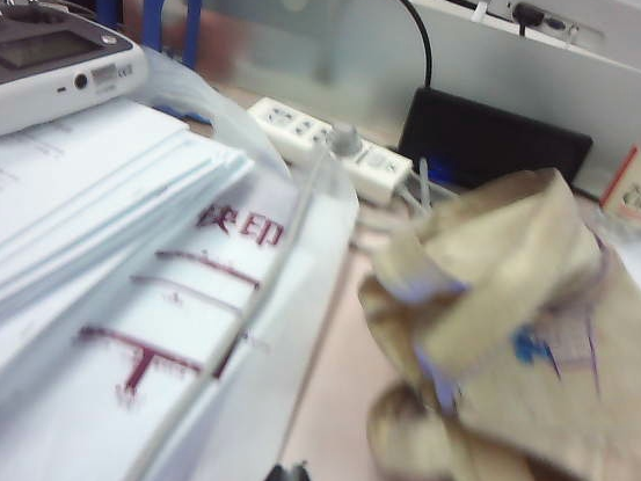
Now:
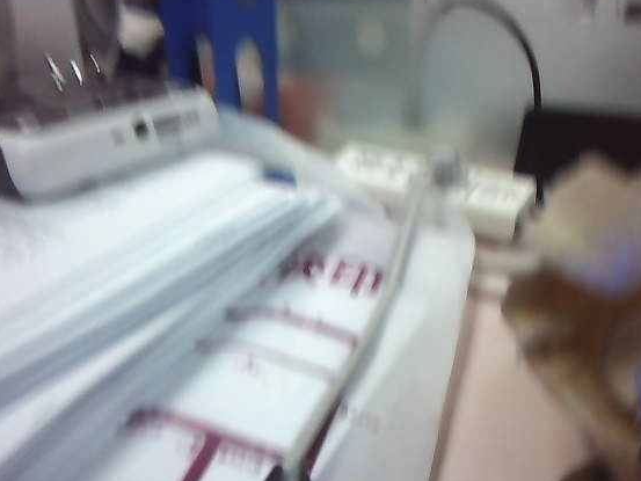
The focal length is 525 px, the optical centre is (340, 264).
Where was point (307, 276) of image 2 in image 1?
[222, 228]
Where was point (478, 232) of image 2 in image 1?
[362, 196]
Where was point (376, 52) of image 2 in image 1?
[296, 8]
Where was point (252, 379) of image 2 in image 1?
[176, 311]
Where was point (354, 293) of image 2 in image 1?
[259, 245]
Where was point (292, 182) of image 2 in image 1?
[209, 127]
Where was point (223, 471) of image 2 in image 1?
[157, 376]
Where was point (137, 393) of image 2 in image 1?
[88, 317]
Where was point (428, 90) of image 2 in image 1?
[339, 53]
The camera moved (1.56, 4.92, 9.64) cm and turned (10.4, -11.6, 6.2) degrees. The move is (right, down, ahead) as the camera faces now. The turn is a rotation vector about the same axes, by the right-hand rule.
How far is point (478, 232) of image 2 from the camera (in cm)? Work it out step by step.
In image 1: (362, 196)
Lens distortion: small
Without the rotation = (362, 196) rotated by (-10.4, 11.6, -6.2) degrees = (468, 283)
Parallax in y = 283 - 232 = 51 px
Pixels from centre = 283 - 264 = 19 px
Depth = (focal length × move down - pixels from centre × move ahead) / parallax = (525 × 4.92 - 19 × 9.64) / 51 = (2583 - 183.16) / 51 = 2399.84 / 51 = 47.1 cm
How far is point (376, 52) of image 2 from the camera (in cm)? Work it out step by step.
In image 1: (296, 8)
Lens distortion: small
Without the rotation = (296, 8) rotated by (-10.4, 11.6, -6.2) degrees = (381, 118)
Parallax in y = 118 - 52 = 66 px
Pixels from centre = 118 - 264 = -146 px
Depth = (focal length × move down - pixels from centre × move ahead) / parallax = (525 × 4.92 - (-146) × 9.64) / 66 = (2583 - (-1407.44)) / 66 = 3990.44 / 66 = 60.5 cm
